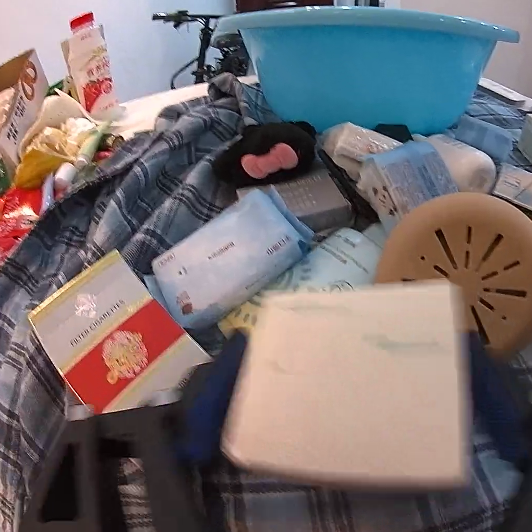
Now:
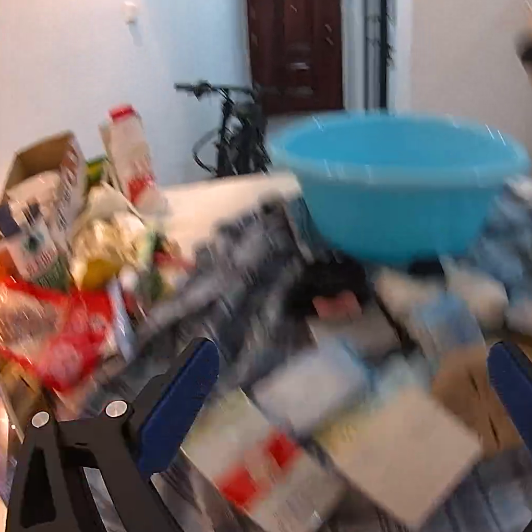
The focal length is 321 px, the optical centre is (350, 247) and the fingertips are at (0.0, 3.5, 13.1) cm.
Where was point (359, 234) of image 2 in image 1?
[318, 105]
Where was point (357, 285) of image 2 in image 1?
[301, 145]
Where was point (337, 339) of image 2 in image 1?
[261, 192]
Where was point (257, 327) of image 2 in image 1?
[174, 193]
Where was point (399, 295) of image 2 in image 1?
[351, 143]
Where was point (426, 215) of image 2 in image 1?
[397, 79]
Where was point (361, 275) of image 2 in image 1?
[310, 139]
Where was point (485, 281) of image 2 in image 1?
[464, 147]
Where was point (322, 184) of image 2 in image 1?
[273, 36]
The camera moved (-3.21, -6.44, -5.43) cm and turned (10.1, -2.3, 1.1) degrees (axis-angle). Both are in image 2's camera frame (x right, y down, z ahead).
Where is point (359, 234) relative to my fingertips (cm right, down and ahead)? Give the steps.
Same point in image 1: (318, 105)
Lens distortion: too large to triangulate
Estimated depth ≈ 31.2 cm
Right of the camera = (x − centre x) × depth / focal length = (359 − 350) × 31.2 / 321 = 0.9 cm
Down from the camera = (y − centre y) × depth / focal length = (234 − 247) × 31.2 / 321 = -1.3 cm
From the fingertips = (right, down, depth) − fingertips = (0.9, -1.3, 31.2) − (0.0, 3.5, 13.1) = (0.9, -4.8, 18.1) cm
If I closed now, would that point be between the fingertips? no
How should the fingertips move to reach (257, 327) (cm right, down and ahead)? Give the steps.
Same point in image 1: (174, 193)
Lens distortion: too large to triangulate
Estimated depth ≈ 24.1 cm
Right of the camera ≈ -7.4 cm
Down from the camera ≈ 6.3 cm
From the fingertips = (right, down, depth) − fingertips = (-7.4, 6.3, 24.1) − (0.0, 3.5, 13.1) = (-7.4, 2.8, 11.0) cm
If I closed now, would that point be between the fingertips? no
